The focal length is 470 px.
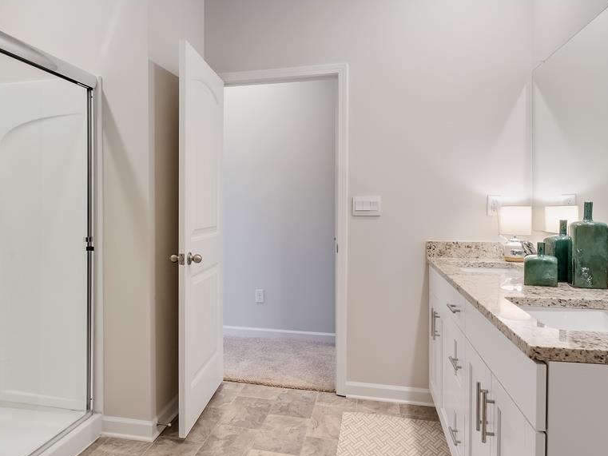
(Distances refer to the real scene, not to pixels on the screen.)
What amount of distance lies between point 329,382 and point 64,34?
2.56 metres

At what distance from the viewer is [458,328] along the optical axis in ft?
6.26

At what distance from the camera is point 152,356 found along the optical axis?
2.20m

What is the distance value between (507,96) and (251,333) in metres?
2.75

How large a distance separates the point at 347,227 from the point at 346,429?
44.3 inches

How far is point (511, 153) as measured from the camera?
2.76 m

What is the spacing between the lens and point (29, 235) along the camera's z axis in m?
1.92

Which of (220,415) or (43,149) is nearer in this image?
(43,149)

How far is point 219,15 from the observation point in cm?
296

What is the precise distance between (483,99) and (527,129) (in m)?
0.29

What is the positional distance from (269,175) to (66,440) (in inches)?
108

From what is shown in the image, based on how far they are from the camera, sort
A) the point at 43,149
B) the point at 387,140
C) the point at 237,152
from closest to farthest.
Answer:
the point at 43,149 → the point at 387,140 → the point at 237,152

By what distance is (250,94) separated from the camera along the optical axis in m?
4.21

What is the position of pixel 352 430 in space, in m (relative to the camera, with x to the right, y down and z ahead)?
(0.24, 1.04, 2.43)

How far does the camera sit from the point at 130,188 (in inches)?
85.8

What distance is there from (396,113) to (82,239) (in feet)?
6.15

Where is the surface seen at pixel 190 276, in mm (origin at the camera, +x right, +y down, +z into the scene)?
(-560, 240, 2242)

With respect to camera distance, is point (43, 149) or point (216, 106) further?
point (216, 106)

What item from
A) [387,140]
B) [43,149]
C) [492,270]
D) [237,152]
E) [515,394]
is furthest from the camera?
[237,152]

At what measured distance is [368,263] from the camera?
2.86 meters

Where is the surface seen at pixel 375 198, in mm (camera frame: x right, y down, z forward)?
(407, -172, 2834)

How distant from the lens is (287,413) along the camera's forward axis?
2597 mm

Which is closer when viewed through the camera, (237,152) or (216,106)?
(216,106)
